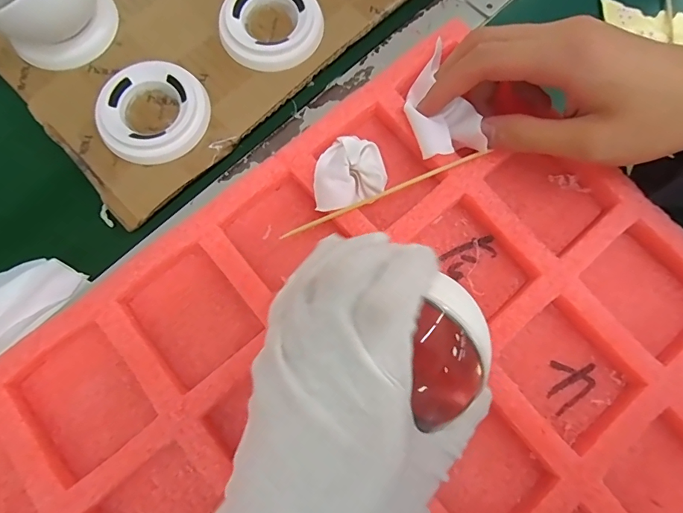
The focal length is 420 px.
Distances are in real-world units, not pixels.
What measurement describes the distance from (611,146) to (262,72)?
0.715 ft

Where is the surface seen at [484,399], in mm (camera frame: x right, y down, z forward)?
(70, 70, 206)

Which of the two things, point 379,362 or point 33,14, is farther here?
point 33,14

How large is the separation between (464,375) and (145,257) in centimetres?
17.9

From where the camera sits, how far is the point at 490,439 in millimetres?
231

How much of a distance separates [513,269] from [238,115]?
205 mm

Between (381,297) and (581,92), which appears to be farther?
(581,92)

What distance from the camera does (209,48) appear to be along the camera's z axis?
0.962ft

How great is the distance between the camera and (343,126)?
258mm

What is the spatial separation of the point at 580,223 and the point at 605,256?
2.5cm

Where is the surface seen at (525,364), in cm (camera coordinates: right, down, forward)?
(10.7, 6.2, 24.2)

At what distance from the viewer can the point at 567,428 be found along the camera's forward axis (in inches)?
9.15

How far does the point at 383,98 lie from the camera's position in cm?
26.3

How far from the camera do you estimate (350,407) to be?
14.4 centimetres

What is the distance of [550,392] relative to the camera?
239 mm

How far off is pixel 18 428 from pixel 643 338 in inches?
13.66

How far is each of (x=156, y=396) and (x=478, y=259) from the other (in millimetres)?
197

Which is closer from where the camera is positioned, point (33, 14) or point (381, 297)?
point (381, 297)

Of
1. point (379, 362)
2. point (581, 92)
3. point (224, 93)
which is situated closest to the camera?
point (379, 362)

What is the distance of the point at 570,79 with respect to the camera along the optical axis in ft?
0.673

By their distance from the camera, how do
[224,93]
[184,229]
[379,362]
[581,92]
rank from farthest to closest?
[224,93] > [184,229] > [581,92] > [379,362]

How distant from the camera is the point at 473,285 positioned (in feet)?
0.820

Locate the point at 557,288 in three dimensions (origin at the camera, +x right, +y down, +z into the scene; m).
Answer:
(0.122, 0.018, 0.237)
